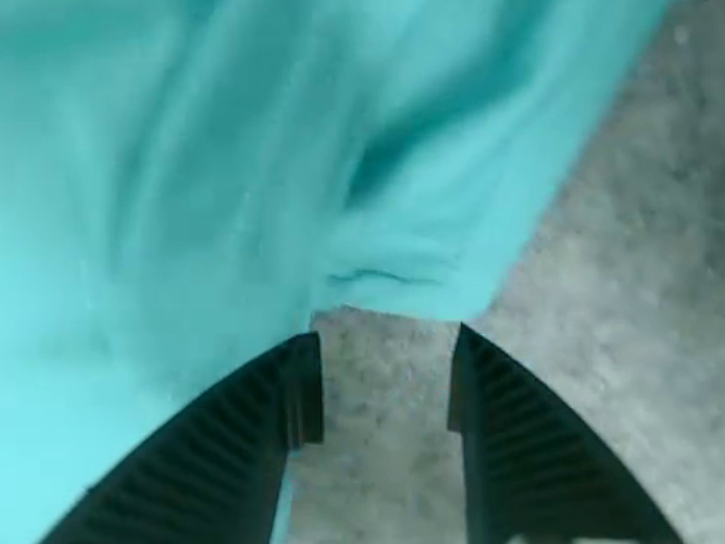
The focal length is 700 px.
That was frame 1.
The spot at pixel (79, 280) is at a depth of 18 centimetres.
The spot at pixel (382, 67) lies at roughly 15 centimetres from the camera.
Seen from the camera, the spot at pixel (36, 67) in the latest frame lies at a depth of 15 centimetres.
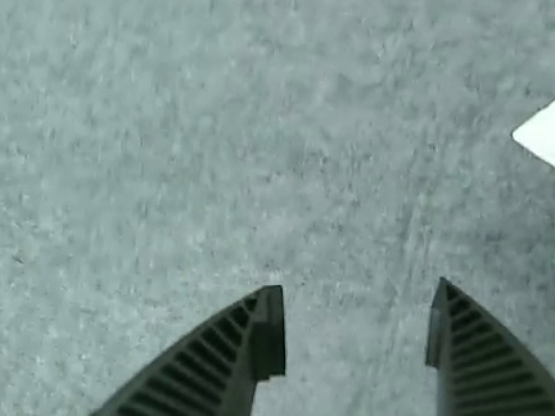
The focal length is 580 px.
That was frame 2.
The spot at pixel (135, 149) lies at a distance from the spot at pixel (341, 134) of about 12 centimetres.
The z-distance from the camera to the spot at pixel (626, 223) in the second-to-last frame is 17 centimetres.
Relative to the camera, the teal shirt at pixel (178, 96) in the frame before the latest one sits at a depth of 16 centimetres.
